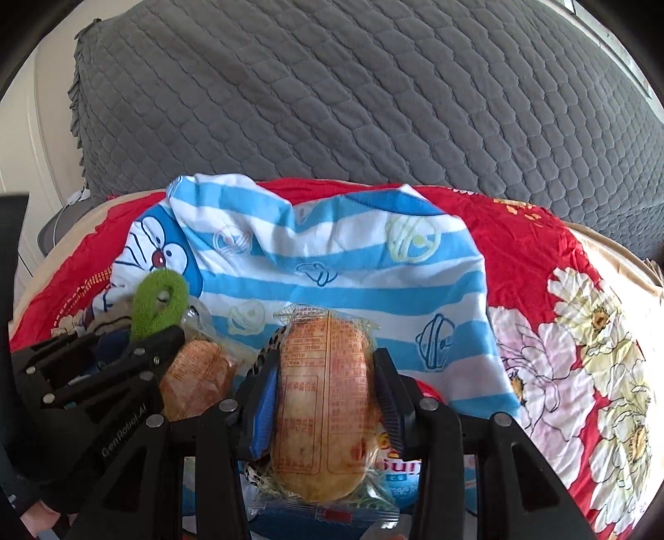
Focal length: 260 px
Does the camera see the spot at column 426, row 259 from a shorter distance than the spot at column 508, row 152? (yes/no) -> Yes
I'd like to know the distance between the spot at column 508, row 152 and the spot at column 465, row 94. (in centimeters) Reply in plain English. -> The spot at column 465, row 94 lies at a distance from the spot at column 508, row 152 of about 13.3 centimetres.
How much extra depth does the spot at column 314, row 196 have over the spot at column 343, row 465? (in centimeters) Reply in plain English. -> From the camera, the spot at column 314, row 196 is more distant than the spot at column 343, row 465 by 23.4 centimetres.
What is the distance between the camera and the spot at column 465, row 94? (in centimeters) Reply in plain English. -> The spot at column 465, row 94 lies at roughly 28.4 centimetres from the camera.
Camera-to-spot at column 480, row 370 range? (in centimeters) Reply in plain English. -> The depth of the spot at column 480, row 370 is 11.4 centimetres.
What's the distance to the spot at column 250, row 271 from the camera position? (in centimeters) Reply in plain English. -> The range from the camera to the spot at column 250, row 271 is 22.3 centimetres.
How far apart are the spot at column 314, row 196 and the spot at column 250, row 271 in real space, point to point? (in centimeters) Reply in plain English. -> The distance separating the spot at column 314, row 196 and the spot at column 250, row 271 is roughly 14.5 centimetres.
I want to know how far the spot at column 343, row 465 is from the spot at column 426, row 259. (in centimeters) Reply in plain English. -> Measured point to point, the spot at column 343, row 465 and the spot at column 426, row 259 are 14.0 centimetres apart.
